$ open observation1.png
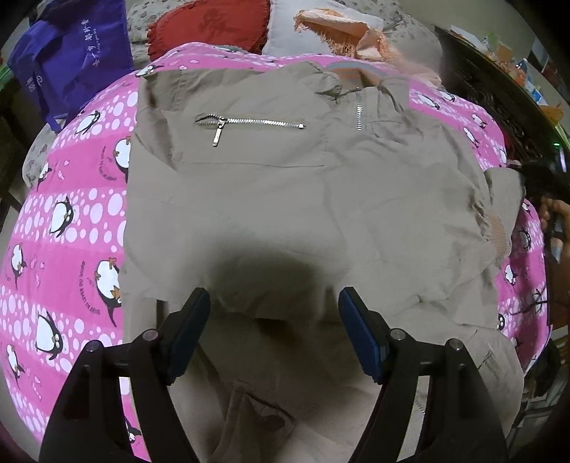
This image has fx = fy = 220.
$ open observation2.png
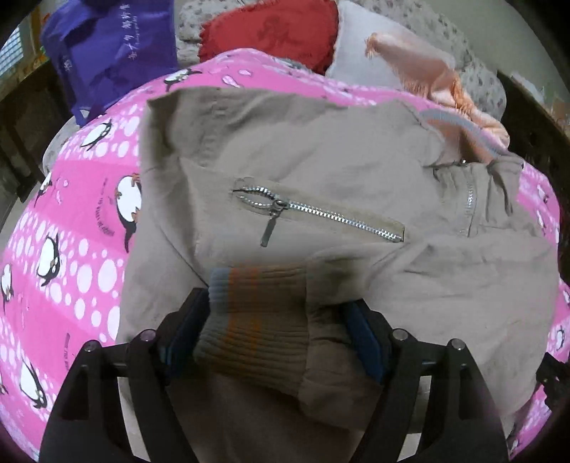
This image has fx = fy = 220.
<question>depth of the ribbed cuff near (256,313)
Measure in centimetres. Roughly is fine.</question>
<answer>10 centimeters</answer>
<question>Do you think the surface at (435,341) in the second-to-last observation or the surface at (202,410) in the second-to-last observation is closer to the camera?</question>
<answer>The surface at (202,410) in the second-to-last observation</answer>
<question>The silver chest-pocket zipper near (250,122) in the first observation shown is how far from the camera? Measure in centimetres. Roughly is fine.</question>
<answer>18 centimeters</answer>
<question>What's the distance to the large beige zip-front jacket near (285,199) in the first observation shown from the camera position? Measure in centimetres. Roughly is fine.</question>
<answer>17 centimeters</answer>
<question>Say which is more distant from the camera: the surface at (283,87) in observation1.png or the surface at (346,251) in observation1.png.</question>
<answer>The surface at (283,87) in observation1.png</answer>
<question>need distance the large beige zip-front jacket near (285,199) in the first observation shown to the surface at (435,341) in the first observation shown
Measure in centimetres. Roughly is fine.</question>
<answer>19 centimeters</answer>
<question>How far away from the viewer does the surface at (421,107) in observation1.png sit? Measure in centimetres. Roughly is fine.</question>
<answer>26 centimeters</answer>
